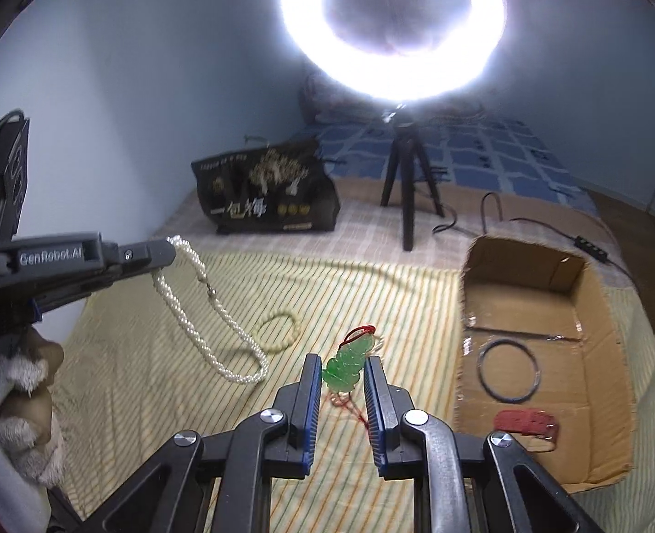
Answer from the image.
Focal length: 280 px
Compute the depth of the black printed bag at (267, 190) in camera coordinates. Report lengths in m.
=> 0.427 m
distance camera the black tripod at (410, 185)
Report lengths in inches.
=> 14.4 in
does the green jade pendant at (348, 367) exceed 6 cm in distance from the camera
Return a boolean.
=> true
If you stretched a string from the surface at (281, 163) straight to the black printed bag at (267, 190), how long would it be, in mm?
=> 53 mm
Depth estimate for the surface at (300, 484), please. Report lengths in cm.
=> 18.2 cm
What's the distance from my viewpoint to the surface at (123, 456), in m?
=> 0.202 m
